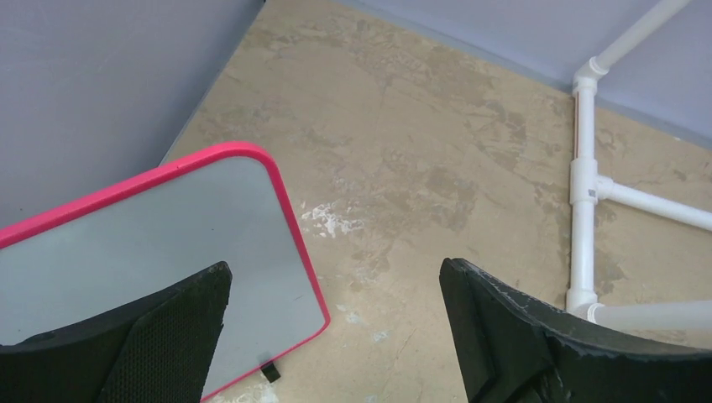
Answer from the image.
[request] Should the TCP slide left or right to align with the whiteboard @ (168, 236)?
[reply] left
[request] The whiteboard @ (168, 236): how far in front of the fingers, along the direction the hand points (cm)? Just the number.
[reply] 3.1
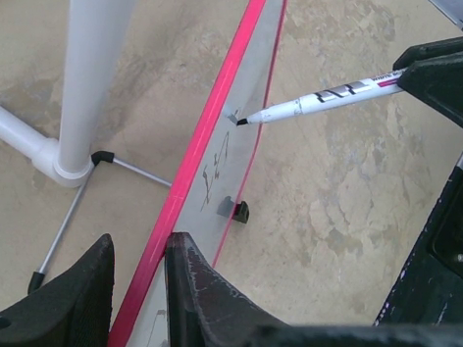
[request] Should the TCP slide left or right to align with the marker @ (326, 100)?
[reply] right
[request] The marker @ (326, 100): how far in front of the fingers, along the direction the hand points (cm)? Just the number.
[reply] 8.3
